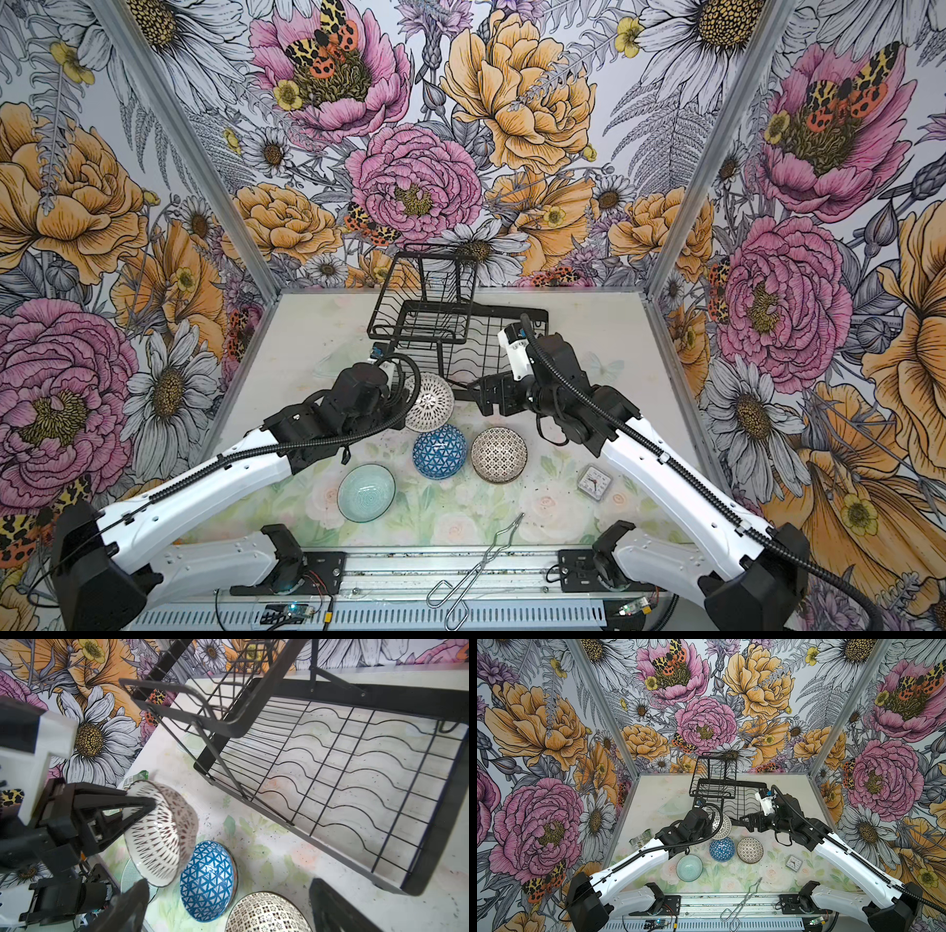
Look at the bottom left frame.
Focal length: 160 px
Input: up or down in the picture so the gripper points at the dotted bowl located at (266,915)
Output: down
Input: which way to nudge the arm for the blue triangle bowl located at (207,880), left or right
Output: left
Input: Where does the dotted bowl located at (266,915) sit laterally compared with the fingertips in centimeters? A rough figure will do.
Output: right 6 cm
